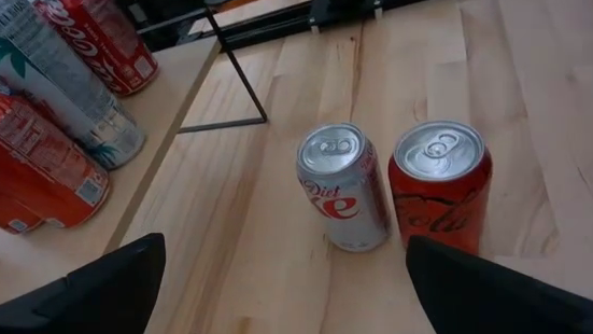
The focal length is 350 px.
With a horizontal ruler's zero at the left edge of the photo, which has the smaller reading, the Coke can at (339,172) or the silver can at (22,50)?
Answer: The silver can.
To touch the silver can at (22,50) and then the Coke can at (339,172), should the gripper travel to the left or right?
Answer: Right.
